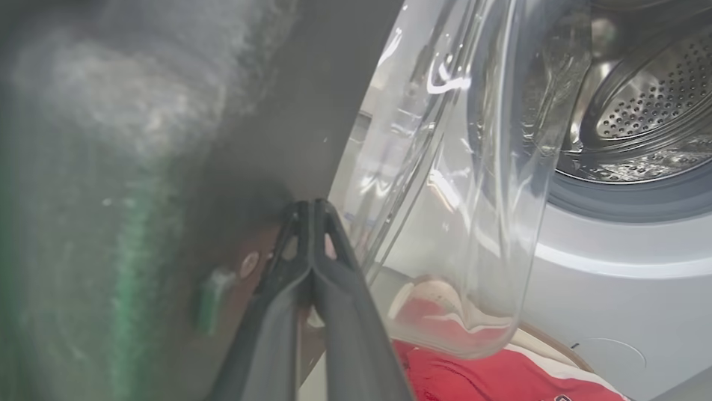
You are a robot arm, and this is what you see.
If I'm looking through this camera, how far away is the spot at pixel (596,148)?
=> ~843mm.
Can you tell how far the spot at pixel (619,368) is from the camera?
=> ~636mm.
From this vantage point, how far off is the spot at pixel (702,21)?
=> ~652mm.
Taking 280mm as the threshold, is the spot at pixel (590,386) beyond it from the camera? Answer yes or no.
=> Yes.
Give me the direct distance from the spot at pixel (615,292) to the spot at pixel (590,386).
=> ~141mm.
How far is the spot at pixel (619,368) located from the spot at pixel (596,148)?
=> ~456mm.
